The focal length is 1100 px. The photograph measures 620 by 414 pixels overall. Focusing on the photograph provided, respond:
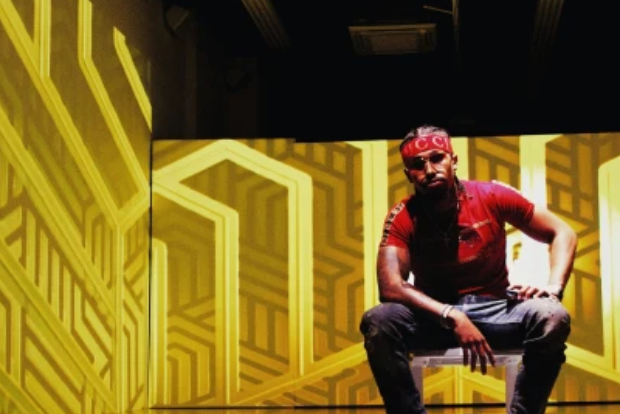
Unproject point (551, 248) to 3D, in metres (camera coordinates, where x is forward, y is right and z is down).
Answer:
(2.96, 0.66, 0.11)

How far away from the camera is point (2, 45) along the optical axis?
5521mm

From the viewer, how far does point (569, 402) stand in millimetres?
7256

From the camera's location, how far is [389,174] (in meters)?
7.51

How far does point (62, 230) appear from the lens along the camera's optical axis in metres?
6.11

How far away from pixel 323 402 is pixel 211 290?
3.55 feet

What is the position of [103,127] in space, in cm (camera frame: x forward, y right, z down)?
(683, -125, -47)

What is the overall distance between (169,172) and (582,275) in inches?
115

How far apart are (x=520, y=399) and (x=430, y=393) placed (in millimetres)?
4732

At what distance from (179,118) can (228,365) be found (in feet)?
6.99

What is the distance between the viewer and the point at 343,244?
7507 millimetres

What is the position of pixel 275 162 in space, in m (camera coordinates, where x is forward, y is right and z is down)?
(7.62, -0.24, -0.31)

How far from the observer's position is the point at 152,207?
7.73 meters

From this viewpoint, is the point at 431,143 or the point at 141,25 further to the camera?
the point at 141,25

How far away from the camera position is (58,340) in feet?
19.7

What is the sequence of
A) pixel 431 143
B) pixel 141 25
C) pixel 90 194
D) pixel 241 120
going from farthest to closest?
pixel 241 120, pixel 141 25, pixel 90 194, pixel 431 143

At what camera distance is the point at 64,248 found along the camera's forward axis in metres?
6.12

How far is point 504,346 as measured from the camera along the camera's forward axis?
110 inches

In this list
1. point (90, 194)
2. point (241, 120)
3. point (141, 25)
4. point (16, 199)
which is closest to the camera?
point (16, 199)

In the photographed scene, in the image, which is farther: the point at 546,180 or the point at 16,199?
the point at 546,180

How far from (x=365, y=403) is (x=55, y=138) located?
9.11 feet

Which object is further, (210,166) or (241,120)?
(241,120)

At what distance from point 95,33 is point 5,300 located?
6.82 feet
